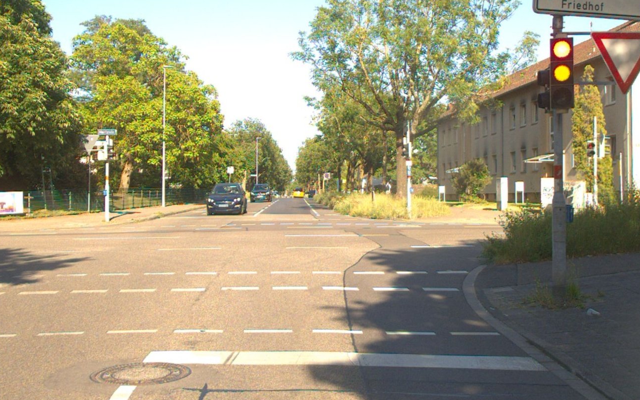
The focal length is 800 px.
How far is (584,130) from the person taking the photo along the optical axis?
111ft

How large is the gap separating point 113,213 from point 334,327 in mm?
29423

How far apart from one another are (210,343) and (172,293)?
3541 millimetres

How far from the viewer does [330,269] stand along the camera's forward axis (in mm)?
13666

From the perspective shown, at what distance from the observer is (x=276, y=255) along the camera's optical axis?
1623cm

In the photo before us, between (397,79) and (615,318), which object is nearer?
(615,318)

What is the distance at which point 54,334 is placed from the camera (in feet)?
26.7

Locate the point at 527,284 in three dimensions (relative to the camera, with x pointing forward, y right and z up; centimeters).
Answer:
(1144, 295, -115)

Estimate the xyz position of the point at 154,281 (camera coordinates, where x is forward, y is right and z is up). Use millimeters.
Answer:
(12198, -2503, -1184)

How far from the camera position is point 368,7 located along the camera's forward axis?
117ft

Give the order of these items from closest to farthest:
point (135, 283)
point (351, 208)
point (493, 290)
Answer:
point (493, 290), point (135, 283), point (351, 208)

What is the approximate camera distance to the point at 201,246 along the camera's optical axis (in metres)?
19.3

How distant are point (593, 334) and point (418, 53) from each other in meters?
33.1

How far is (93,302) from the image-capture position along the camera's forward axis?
10.2 meters

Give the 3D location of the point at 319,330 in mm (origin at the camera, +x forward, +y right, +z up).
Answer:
(8211, -10, -1261)

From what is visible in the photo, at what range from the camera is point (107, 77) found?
169 ft

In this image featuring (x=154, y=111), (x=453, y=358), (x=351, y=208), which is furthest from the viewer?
(x=154, y=111)

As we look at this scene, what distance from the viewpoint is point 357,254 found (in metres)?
16.4

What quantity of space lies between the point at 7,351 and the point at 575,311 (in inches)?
236

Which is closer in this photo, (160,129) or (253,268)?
(253,268)

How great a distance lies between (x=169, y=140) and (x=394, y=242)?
34901 millimetres

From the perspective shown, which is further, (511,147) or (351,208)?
(511,147)

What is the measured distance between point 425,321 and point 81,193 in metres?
35.7
